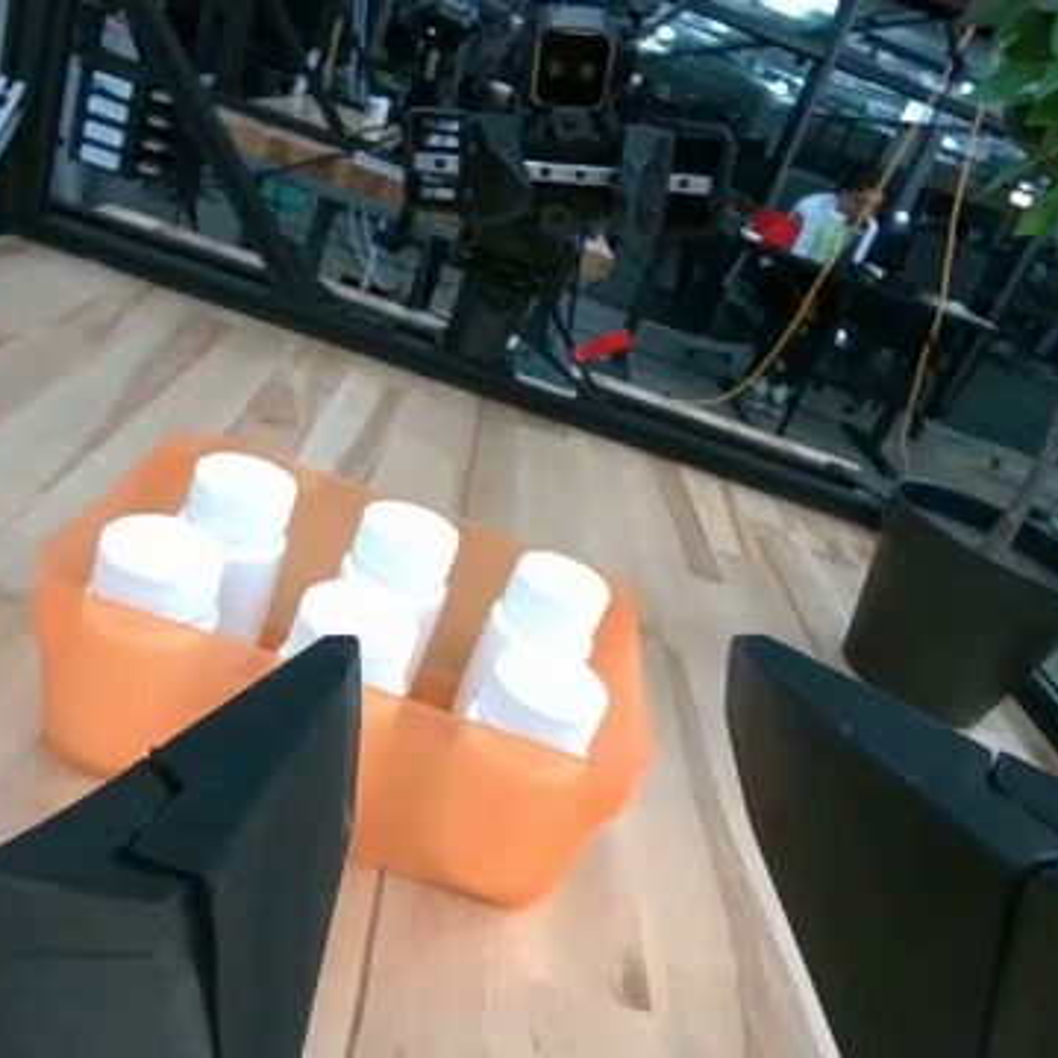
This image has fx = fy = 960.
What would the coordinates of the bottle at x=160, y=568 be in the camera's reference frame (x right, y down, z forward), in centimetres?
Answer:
(-8.6, 1.1, 26.0)
